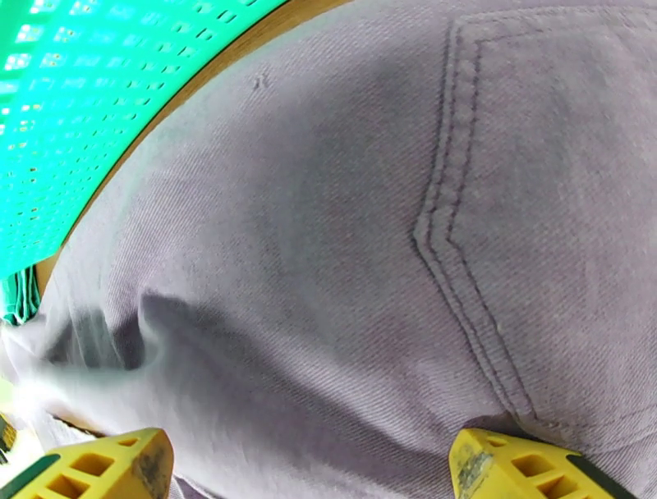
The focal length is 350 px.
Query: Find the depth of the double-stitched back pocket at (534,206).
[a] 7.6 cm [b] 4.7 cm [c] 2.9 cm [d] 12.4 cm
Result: a
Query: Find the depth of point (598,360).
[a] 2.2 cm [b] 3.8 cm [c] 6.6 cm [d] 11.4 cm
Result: c
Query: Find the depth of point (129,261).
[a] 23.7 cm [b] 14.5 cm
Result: b
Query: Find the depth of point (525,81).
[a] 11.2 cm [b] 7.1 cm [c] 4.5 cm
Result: b
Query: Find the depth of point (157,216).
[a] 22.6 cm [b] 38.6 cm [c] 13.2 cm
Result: c
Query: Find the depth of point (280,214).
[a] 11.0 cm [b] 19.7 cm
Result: a
